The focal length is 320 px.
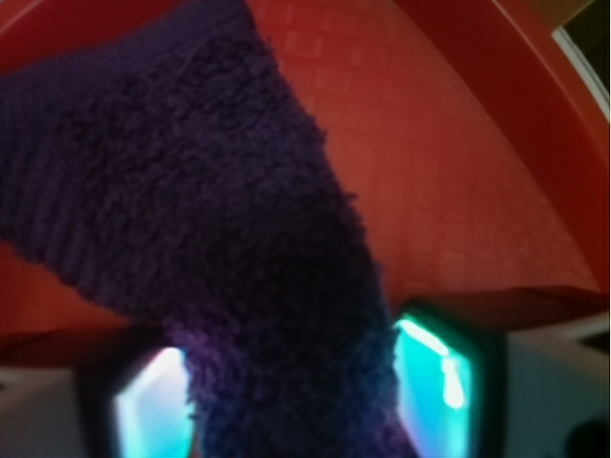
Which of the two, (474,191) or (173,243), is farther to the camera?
(474,191)

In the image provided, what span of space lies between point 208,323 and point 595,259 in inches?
3.90

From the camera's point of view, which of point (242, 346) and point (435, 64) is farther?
point (435, 64)

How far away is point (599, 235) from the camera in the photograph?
7.4 cm

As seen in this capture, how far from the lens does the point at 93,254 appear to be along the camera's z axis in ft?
0.158

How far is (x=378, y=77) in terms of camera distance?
0.074 m

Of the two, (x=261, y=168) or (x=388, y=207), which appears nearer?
(x=261, y=168)

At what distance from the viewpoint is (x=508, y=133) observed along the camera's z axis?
77 millimetres

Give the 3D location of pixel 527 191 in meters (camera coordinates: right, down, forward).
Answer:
(0.061, -0.011, 0.077)

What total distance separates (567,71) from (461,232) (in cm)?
4.6

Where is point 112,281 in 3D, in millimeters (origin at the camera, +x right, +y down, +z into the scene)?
(-28, 8, 48)

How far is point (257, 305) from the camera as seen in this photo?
4.6 centimetres

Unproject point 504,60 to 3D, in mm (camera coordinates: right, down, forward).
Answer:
(51, -41, 70)

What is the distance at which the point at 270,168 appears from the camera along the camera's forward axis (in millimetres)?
51

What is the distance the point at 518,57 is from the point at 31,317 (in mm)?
122

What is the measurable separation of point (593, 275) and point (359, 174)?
7.2 cm

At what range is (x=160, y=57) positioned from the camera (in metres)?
0.055

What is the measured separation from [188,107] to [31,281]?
49mm

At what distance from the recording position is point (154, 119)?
54mm

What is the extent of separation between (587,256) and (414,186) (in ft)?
0.177

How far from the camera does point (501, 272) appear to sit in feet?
0.245
